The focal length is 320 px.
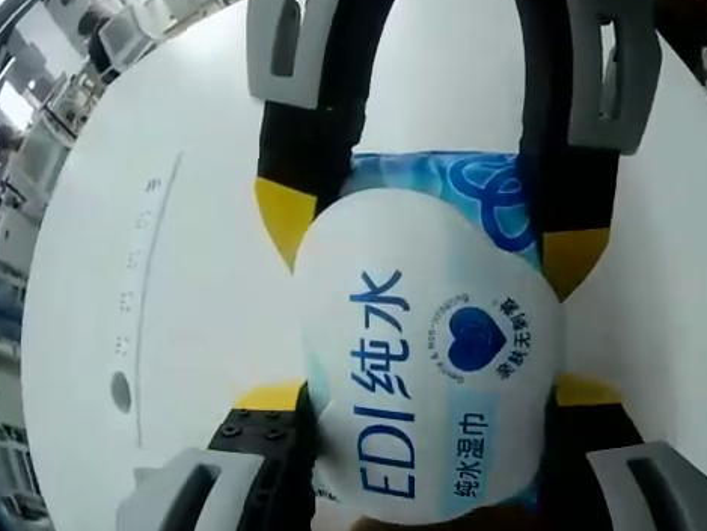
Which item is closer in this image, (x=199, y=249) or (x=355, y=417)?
(x=355, y=417)

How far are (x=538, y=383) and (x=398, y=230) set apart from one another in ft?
0.191

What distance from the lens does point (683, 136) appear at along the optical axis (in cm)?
13.6

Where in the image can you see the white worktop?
(148, 346)

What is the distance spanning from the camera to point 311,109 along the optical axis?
0.072m

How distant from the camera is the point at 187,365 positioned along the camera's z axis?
8.19 inches

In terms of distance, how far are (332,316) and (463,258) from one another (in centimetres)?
4.0

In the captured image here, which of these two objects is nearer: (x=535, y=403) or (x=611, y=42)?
(x=535, y=403)

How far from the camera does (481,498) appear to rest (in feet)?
0.236

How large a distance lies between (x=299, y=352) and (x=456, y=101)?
0.670 ft

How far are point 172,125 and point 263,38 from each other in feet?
1.159

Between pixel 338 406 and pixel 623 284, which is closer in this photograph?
pixel 338 406

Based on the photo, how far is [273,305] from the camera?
19.9cm

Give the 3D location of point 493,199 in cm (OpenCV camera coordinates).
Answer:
(3.8, -1.8, 8.0)

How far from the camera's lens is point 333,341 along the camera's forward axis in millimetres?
91

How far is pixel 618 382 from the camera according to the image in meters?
0.120

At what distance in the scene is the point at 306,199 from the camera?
0.088m

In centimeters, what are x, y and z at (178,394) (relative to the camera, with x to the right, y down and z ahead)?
(-13.8, 9.8, 20.4)
